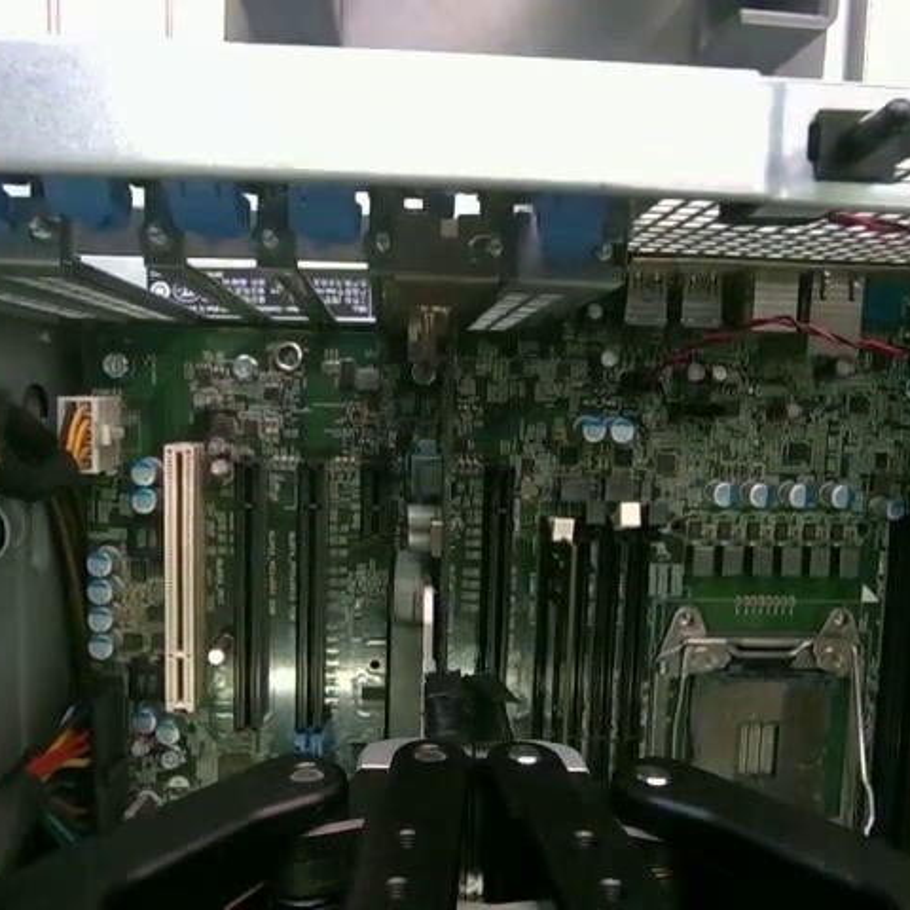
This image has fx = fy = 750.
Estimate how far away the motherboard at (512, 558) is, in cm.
25.7
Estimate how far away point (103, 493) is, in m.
0.244
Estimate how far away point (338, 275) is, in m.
0.152
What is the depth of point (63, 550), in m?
0.238
